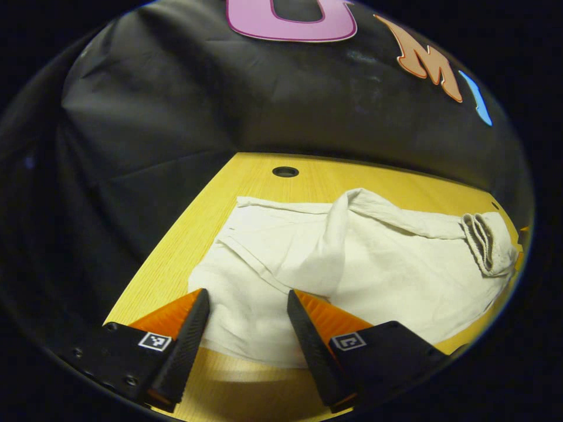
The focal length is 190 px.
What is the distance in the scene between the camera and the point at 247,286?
0.140 m

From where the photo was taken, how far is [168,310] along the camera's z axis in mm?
83

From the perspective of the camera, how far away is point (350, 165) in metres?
0.428

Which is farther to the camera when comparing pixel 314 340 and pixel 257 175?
pixel 257 175

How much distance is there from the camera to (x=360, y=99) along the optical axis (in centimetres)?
32.2

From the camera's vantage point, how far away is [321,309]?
10.4 cm

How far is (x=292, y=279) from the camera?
0.484ft

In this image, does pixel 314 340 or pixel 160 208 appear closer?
pixel 314 340

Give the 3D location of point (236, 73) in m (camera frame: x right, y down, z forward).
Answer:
(-0.075, -0.317, 0.274)

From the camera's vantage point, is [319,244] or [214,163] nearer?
[319,244]

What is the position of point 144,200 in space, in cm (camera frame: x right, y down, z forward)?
(-38.2, -3.7, 42.6)

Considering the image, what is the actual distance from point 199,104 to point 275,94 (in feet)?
0.542

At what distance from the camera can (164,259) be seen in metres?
0.157

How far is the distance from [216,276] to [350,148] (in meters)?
0.445

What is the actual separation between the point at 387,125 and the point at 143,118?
0.580m

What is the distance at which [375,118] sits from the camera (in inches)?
13.98

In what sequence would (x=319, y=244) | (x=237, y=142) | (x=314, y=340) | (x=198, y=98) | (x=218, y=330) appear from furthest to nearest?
(x=237, y=142) > (x=198, y=98) > (x=319, y=244) > (x=218, y=330) > (x=314, y=340)

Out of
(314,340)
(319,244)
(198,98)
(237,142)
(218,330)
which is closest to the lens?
(314,340)

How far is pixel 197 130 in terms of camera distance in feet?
1.195

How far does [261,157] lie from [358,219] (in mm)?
304

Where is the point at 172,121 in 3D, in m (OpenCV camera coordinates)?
(-0.235, -0.237, 0.326)

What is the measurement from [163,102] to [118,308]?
17.09 inches

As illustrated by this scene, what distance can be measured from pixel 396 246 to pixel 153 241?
598 millimetres
